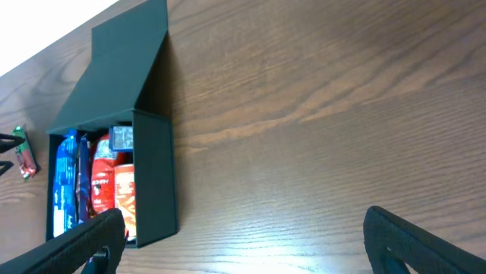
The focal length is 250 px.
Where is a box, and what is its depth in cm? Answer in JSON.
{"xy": [103, 103], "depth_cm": 37.7}
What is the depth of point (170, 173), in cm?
38.5
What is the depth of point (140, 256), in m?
0.398
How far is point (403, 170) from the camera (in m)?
0.267
